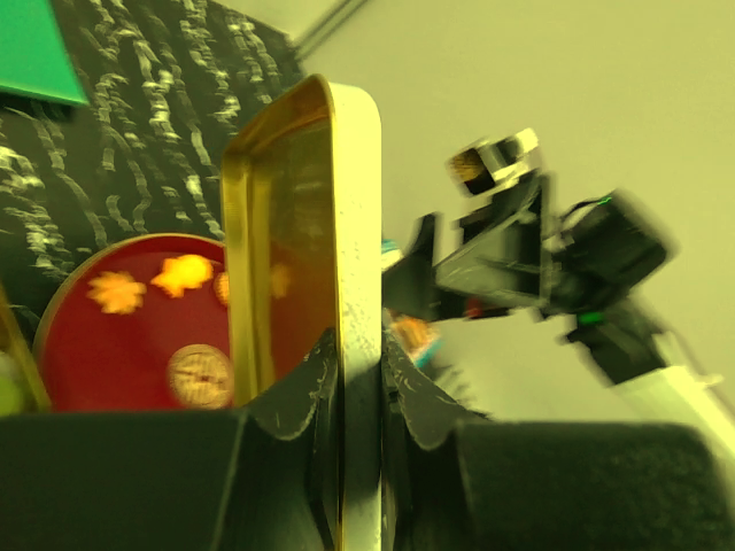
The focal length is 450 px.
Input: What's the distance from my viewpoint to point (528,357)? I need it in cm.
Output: 82.5
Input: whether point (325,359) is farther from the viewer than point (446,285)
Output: Nope
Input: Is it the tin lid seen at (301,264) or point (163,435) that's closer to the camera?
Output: point (163,435)
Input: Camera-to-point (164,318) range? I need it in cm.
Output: 44.4
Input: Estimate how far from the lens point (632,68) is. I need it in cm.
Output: 67.0
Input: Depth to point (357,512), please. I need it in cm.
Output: 11.9
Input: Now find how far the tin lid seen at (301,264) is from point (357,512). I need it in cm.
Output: 9.6
